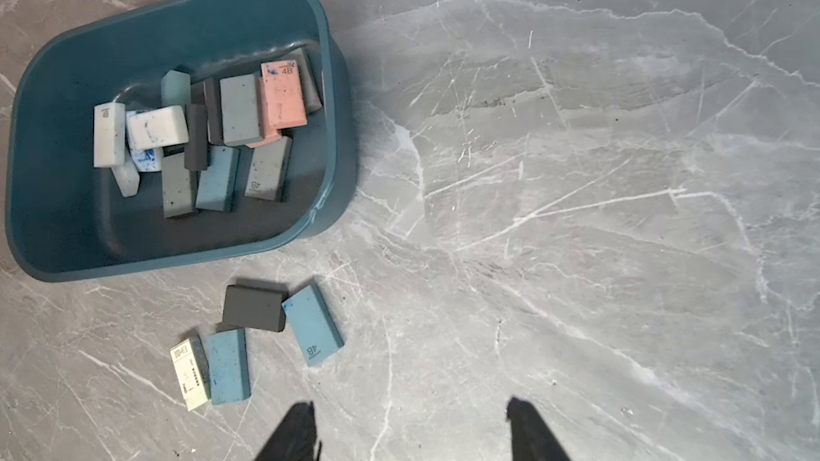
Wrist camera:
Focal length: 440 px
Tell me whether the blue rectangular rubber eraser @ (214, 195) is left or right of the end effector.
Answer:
Left
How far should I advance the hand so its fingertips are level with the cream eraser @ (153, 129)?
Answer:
Around 23.3 centimetres
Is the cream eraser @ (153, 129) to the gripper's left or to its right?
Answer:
Left
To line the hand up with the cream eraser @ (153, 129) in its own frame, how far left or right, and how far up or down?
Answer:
Left by 18.8 centimetres and down by 2.5 centimetres
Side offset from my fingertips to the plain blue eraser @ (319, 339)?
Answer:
Left by 6.3 centimetres
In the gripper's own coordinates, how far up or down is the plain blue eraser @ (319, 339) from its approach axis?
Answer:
Down by 13.1 centimetres
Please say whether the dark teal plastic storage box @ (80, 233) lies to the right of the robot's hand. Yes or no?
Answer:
No
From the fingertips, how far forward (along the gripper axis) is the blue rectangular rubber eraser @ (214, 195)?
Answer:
Around 21.9 centimetres
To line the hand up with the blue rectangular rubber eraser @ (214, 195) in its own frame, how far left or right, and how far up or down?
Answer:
Left by 14.7 centimetres and down by 6.8 centimetres
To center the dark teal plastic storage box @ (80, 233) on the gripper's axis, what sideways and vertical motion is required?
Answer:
Left by 25.5 centimetres and down by 9.8 centimetres
